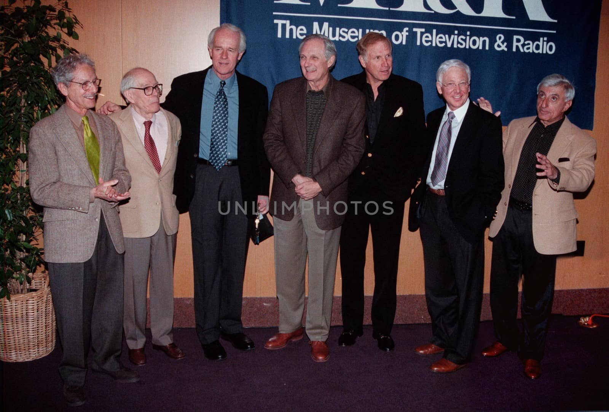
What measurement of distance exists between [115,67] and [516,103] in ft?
11.0

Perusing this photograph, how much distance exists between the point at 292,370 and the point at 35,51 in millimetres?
2683

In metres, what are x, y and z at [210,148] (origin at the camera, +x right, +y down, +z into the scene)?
(-0.65, -0.40, 3.39)

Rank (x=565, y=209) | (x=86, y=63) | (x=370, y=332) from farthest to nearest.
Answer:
(x=370, y=332) > (x=565, y=209) > (x=86, y=63)

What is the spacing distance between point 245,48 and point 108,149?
4.01 feet

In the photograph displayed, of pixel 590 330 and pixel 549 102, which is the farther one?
pixel 590 330

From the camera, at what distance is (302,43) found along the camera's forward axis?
132 inches

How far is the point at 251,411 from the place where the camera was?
2.83m

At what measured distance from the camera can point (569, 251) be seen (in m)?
3.32

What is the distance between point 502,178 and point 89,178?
2575 mm

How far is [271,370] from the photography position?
132 inches

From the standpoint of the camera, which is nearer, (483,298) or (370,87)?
(370,87)

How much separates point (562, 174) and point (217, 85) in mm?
2364

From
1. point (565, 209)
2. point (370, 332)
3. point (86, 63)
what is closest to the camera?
point (86, 63)

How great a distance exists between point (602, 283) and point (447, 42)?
107 inches

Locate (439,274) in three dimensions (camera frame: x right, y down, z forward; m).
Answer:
(0.96, 0.49, 3.51)

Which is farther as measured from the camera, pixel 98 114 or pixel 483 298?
pixel 483 298

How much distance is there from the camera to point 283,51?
390cm

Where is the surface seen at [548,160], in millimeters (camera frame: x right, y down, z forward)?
(1519, -286, 3053)

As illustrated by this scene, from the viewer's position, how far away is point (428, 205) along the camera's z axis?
3461 mm

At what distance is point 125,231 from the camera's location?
3.21 metres

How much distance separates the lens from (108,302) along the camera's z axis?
3039 mm

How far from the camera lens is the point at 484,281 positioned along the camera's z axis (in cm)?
454
